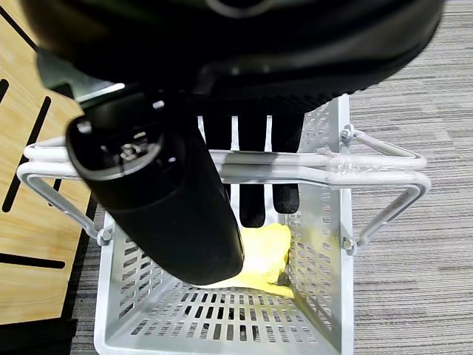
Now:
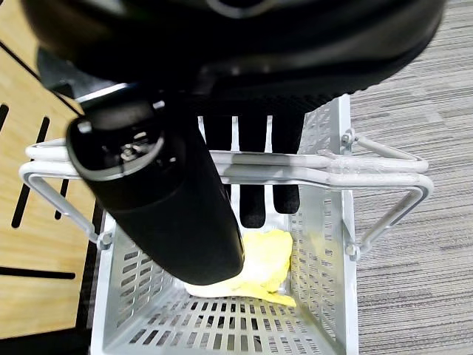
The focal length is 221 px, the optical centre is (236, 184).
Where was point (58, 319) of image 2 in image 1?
[45, 308]
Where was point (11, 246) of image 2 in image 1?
[0, 231]
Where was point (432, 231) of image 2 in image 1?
[432, 250]
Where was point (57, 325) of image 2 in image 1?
[44, 314]
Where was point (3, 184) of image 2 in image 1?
out of view
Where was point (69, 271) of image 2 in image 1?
[59, 260]
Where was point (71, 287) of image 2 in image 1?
[60, 276]
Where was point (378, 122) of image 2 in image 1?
[387, 135]
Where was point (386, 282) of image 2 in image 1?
[382, 298]
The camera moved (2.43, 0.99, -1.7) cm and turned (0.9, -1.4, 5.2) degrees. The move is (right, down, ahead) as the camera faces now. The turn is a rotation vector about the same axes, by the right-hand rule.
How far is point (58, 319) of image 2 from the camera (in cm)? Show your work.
In image 1: (45, 308)
Lens distortion: small
Without the rotation = (45, 308) rotated by (-0.9, 1.4, -5.2) degrees = (64, 327)
Shift in y = 327 - 319 = 8 px, too small to triangulate
Depth by eye ≈ 49.3 cm
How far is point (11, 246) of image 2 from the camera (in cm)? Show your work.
In image 1: (0, 231)
Lens distortion: small
Without the rotation = (0, 231) rotated by (-0.9, 1.4, -5.2) degrees = (16, 254)
Shift in y = 254 - 246 = 8 px, too small to triangulate
Depth by eye ≈ 43.0 cm
